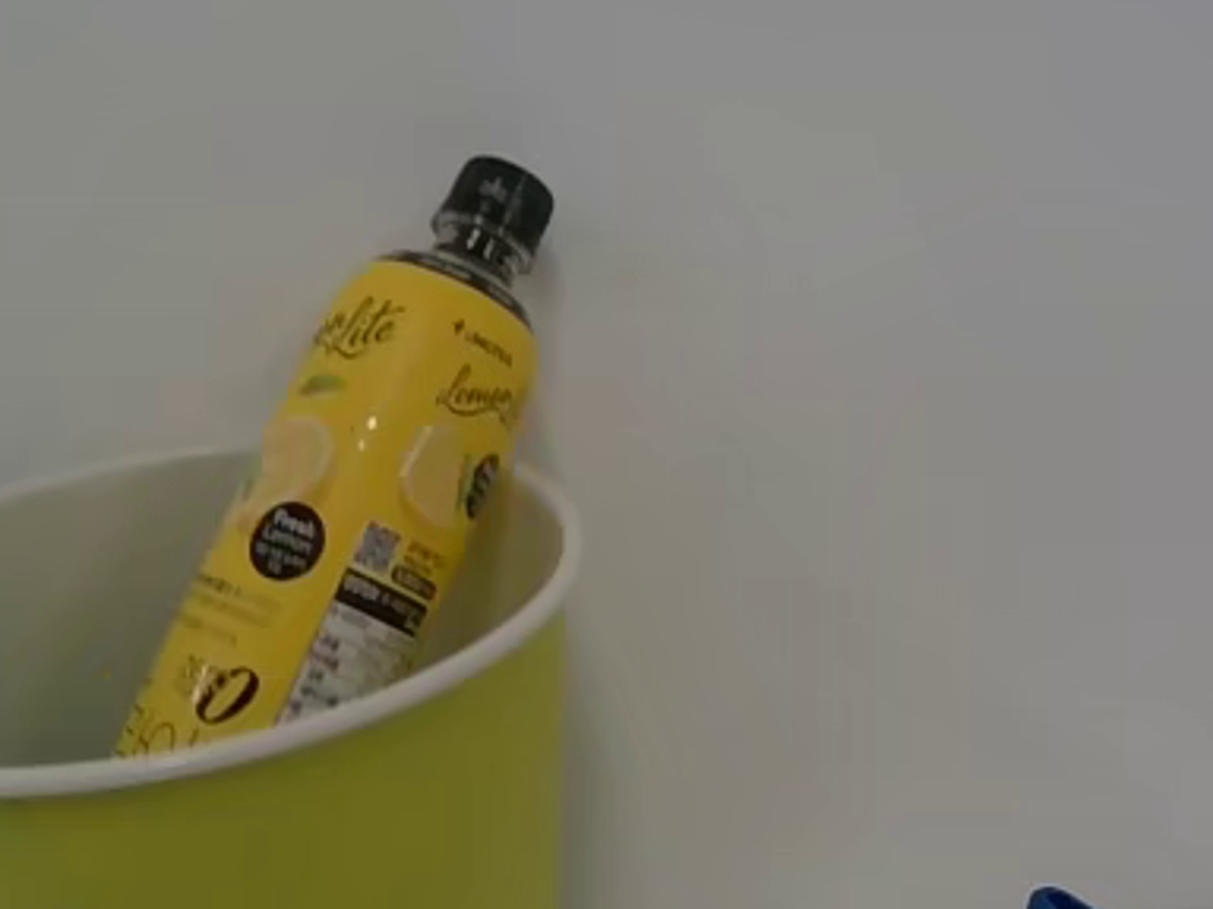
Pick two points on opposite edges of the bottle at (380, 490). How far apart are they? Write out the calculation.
Real span ≈ 6.1 cm
Edges: (263, 434), (468, 532)
Apparent span = √((468 - 263)² + (532 - 434)²) = 227 px
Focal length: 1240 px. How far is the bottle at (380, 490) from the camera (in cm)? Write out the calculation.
Depth = focal length · real span / apparent span = 1240 · 6.1 / 227 = 33.3 cm
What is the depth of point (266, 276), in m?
0.374
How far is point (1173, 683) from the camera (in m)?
0.444
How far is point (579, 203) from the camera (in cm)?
36.7
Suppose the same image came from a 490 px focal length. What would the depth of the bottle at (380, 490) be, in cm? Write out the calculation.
Depth = focal length · real span / apparent span = 490 · 6.1 / 227 = 13.2 cm
